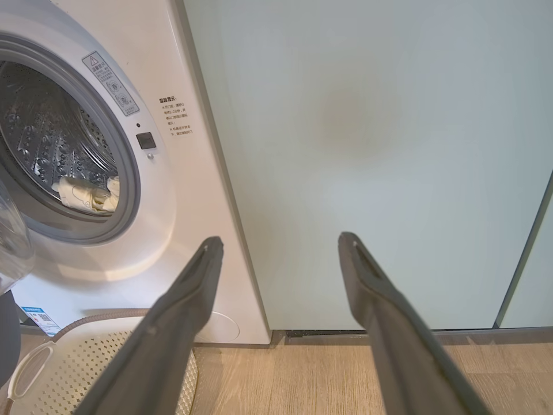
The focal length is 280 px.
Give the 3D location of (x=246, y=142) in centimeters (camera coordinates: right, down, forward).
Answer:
(-3.8, -8.1, 35.6)

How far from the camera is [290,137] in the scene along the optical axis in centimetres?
34.6

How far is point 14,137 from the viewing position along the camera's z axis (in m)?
0.500

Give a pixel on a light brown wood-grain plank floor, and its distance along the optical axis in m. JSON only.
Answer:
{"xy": [317, 374], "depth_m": 0.557}

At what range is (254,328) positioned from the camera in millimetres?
567

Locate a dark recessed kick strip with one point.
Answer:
[375, 332]

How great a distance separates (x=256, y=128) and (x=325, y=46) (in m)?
0.118

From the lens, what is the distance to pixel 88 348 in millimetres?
590

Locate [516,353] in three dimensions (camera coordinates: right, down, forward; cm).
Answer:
(47.6, 28.9, 53.0)

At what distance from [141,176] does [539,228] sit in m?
0.578

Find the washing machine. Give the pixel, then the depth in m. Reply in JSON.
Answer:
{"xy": [185, 190], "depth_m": 0.404}

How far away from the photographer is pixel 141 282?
529mm

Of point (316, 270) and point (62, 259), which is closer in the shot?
point (316, 270)

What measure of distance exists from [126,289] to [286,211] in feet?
1.211

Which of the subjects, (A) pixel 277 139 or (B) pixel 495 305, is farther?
(B) pixel 495 305

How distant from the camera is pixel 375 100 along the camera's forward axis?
12.32 inches

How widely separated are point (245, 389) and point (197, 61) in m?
0.577

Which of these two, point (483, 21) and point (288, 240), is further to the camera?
point (288, 240)

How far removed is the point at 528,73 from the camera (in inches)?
11.02

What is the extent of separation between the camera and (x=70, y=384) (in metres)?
0.559
